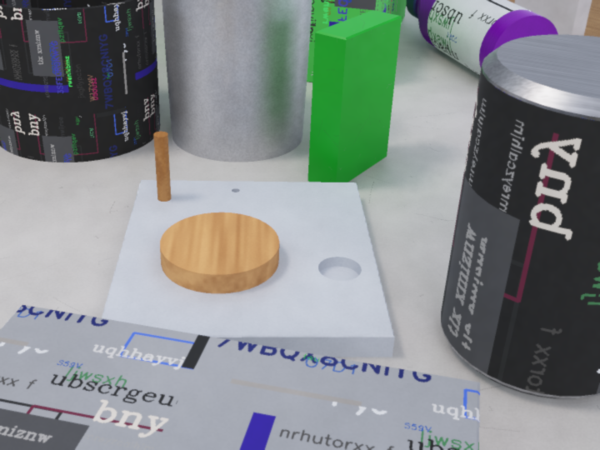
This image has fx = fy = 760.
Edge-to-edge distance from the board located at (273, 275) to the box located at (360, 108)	0.8 cm
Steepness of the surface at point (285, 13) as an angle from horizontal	89°
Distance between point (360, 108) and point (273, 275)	12.0 cm
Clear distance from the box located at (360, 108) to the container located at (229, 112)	2.8 cm
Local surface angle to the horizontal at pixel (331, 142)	90°
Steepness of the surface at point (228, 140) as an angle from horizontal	88°
